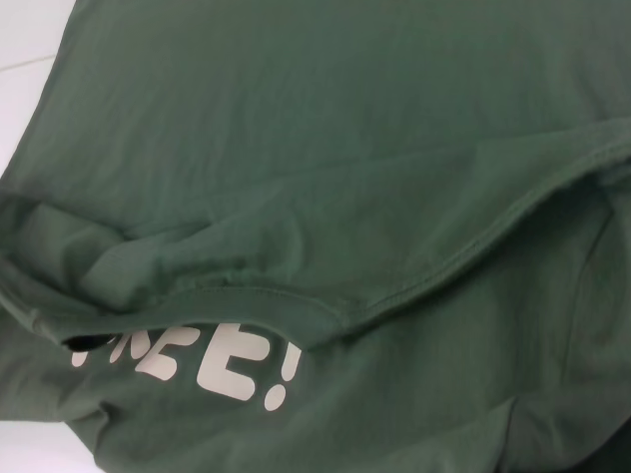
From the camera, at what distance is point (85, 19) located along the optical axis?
0.56m

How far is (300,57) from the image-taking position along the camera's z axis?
377 millimetres

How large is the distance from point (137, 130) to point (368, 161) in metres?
0.20

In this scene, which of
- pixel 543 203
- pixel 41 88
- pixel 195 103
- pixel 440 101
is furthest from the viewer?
pixel 41 88

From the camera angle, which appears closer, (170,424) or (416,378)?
(416,378)

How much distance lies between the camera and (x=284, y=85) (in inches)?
14.77

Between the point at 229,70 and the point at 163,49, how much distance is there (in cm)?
8.4

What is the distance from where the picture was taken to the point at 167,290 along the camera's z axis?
13.99 inches

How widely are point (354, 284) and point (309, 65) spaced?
153mm

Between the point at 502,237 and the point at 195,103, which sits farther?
the point at 195,103

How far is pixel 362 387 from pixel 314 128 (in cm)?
15.5

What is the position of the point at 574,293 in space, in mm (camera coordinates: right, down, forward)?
(102, 23, 240)

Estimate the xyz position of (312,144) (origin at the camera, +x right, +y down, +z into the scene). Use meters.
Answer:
(-0.002, -0.053, 0.344)

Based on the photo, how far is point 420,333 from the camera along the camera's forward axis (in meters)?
0.27

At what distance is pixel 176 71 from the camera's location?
17.37 inches

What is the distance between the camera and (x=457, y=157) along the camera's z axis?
289mm

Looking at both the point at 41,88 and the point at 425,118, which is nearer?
the point at 425,118

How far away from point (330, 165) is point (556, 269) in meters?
0.13

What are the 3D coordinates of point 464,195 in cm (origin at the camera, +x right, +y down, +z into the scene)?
(6.9, -1.9, 27.8)

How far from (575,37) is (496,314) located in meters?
0.14

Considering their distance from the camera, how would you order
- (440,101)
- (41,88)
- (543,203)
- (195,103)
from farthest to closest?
(41,88) → (195,103) → (440,101) → (543,203)

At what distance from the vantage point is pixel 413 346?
0.26m

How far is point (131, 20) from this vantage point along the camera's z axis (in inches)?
20.10
